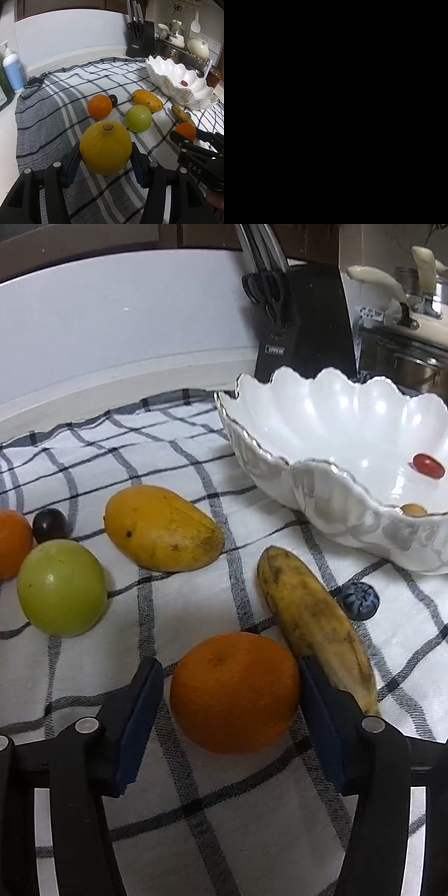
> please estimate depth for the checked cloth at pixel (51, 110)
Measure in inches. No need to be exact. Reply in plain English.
I'd say 8 inches.
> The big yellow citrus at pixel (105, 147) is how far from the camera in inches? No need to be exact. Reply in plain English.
About 3 inches from the camera.
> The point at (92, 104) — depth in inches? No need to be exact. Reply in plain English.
7 inches from the camera.
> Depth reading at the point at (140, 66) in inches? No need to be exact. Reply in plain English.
Approximately 17 inches.
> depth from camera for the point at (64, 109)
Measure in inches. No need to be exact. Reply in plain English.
Estimated at 8 inches.
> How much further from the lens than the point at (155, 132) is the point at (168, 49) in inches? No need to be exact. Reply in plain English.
The point at (168, 49) sits 12 inches further back.
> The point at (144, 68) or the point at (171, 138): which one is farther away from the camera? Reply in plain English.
The point at (144, 68) is further away.
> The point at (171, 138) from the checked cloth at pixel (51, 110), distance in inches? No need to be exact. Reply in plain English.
I get 10 inches.
